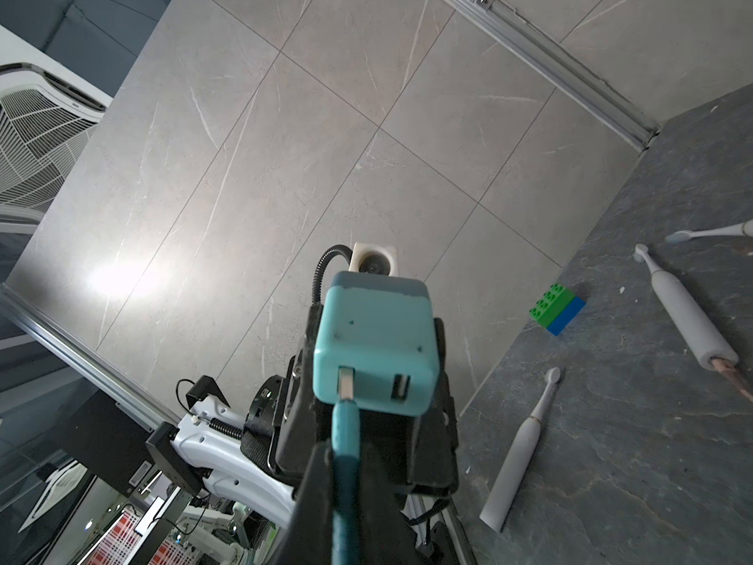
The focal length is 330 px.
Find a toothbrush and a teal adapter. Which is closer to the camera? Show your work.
Toothbrush: pixel (507, 482), depth ≈ 40.6 cm
Teal adapter: pixel (377, 321), depth ≈ 11.4 cm
Comparison: 11.4 < 40.6
Closer to the camera: teal adapter
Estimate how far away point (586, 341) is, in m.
0.448
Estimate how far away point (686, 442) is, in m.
0.284
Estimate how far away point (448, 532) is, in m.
0.463
